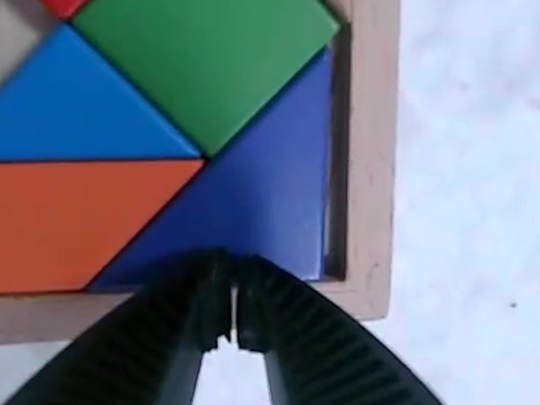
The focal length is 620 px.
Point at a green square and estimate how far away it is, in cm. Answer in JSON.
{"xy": [208, 22], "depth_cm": 11.0}
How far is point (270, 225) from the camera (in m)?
0.12
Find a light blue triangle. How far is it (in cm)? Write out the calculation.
Location: (61, 108)
Opposite edges: (66, 26), (68, 158)
Size in pixels = sqrt((68 - 66)^2 + (158 - 26)^2) = 132 px
Physical size ≈ 2.3 cm
Depth = focal length * physical size / size in pixels = 620 * 2.3 / 132 = 10.8 cm
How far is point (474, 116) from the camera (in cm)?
13.0
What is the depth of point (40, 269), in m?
0.12
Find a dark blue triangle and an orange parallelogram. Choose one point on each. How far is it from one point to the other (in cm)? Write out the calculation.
Dark blue triangle: at (270, 194), depth ≈ 12.2 cm
Orange parallelogram: at (7, 223), depth ≈ 11.5 cm
Difference in the image plane ≈ 4.9 cm
Depth difference = 12.2 - 11.5 = 0.7 cm
Total distance = sqrt(difference in the image plane^2 + depth difference^2) = sqrt(4.9^2 + 0.7^2) = 4.9 cm
